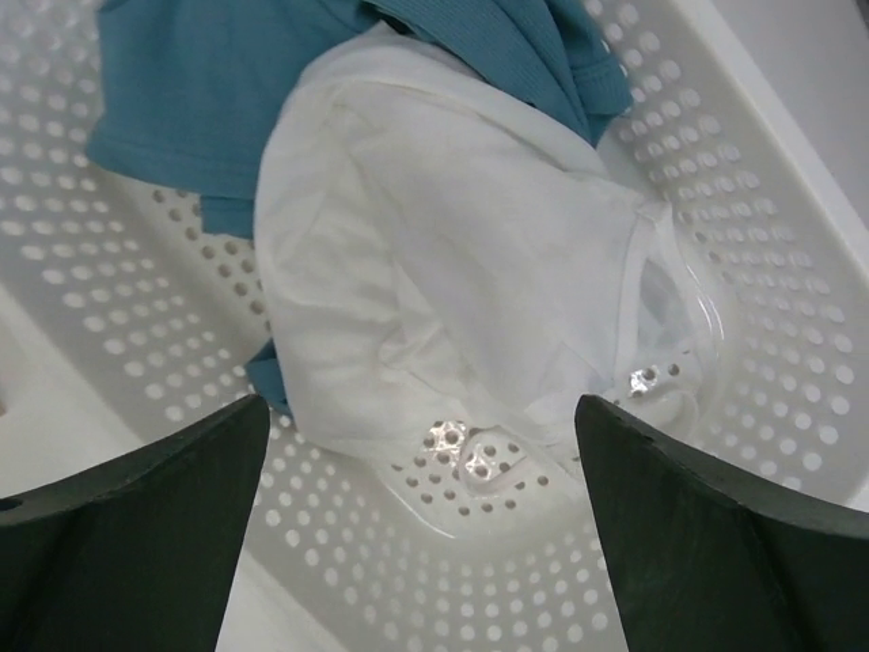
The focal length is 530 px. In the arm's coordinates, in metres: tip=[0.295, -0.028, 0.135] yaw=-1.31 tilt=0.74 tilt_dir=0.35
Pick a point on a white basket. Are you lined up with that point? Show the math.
White basket: pixel (145, 302)
Where the gripper would land if lowered vertically: (439, 353)
Error right in the image ≈ -0.129 m
Error up in the image ≈ 0.020 m
Image right, in the arm's axes = (cos(yaw), sin(yaw)) = (cos(-1.31), sin(-1.31)) = (0.258, -0.966)
Image up, in the arm's axes = (-sin(yaw), cos(yaw)) = (0.966, 0.258)
Move = error right × image right + error up × image up = -0.129 × (0.258, -0.966) + 0.020 × (0.966, 0.258) = (-0.014, 0.130) m
Goal = tip + move = (0.295, -0.028) + (-0.014, 0.130) = (0.281, 0.102) m
Distance to move = √((-0.014)² + 0.130²) = 0.131 m
Lined up (within 0.02 m)? 0.131 ≥ 0.02, so no
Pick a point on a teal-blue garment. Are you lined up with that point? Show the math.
Teal-blue garment: pixel (200, 74)
Where the gripper would land if lowered vertically: (439, 353)
Error right in the image ≈ -0.101 m
Error up in the image ≈ 0.116 m
Image right, in the arm's axes = (cos(yaw), sin(yaw)) = (cos(-1.31), sin(-1.31)) = (0.258, -0.966)
Image up, in the arm's axes = (-sin(yaw), cos(yaw)) = (0.966, 0.258)
Move = error right × image right + error up × image up = -0.101 × (0.258, -0.966) + 0.116 × (0.966, 0.258) = (0.086, 0.127) m
Goal = tip + move = (0.295, -0.028) + (0.086, 0.127) = (0.381, 0.099) m
Distance to move = √(0.086² + 0.127²) = 0.153 m
Lined up (within 0.02 m)? 0.153 ≥ 0.02, so no
